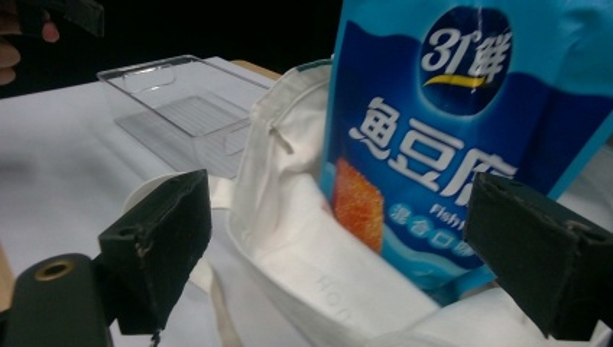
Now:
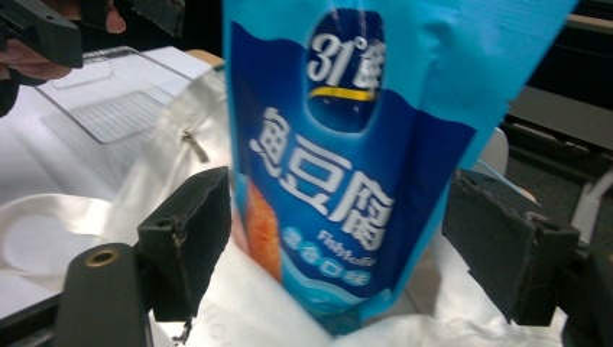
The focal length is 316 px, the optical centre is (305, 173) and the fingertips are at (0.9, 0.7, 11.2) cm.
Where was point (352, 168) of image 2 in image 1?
[464, 147]
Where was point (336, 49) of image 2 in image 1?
[455, 42]
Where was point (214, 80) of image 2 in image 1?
[295, 79]
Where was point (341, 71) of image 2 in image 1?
[458, 61]
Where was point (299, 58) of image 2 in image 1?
[415, 52]
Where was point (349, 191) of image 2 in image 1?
[461, 168]
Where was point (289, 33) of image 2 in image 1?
[407, 30]
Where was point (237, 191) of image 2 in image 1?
[322, 179]
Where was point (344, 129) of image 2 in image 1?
[459, 112]
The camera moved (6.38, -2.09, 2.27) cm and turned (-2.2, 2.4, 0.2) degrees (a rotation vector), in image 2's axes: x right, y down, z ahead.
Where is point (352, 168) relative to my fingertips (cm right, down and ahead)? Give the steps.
In image 1: (464, 147)
Lens distortion: small
Corrected for the turn = (464, 147) rotated by (2.2, -2.4, -0.2) degrees = (448, 135)
Shift in x = 448 - 352 = 96 px
Pixels from centre = 448 - 305 = 143 px
Depth = (focal length * move right - pixels from centre * move ahead) / shift = (316 * 6.38 - 143 * 2.27) / 96 = (2016.08 - 324.61) / 96 = 1691.47 / 96 = 17.6 cm
Right of the camera = (x - centre x) * depth / focal length = (352 - 305) * 17.6 / 316 = 2.6 cm
Down from the camera = (y - centre y) * depth / focal length = (168 - 173) * 17.6 / 316 = -0.3 cm
From the fingertips = (right, down, depth) - fingertips = (2.6, -0.3, 17.6) - (0.9, 0.7, 11.2) = (1.7, -1.0, 6.4) cm
Between the fingers? no
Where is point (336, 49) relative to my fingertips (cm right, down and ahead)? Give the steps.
In image 1: (455, 42)
Lens distortion: small
Corrected for the turn = (455, 42) rotated by (2.2, -2.4, -0.2) degrees = (441, 30)
Shift in x = 441 - 336 = 105 px
Pixels from centre = 441 - 305 = 136 px
Depth = (focal length * move right - pixels from centre * move ahead) / shift = (316 * 6.38 - 136 * 2.27) / 105 = (2016.08 - 308.72) / 105 = 1707.36 / 105 = 16.3 cm
Right of the camera = (x - centre x) * depth / focal length = (336 - 305) * 16.3 / 316 = 1.6 cm
Down from the camera = (y - centre y) * depth / focal length = (49 - 173) * 16.3 / 316 = -6.4 cm
From the fingertips = (right, down, depth) - fingertips = (1.6, -6.4, 16.3) - (0.9, 0.7, 11.2) = (0.7, -7.1, 5.1) cm
Between the fingers? no
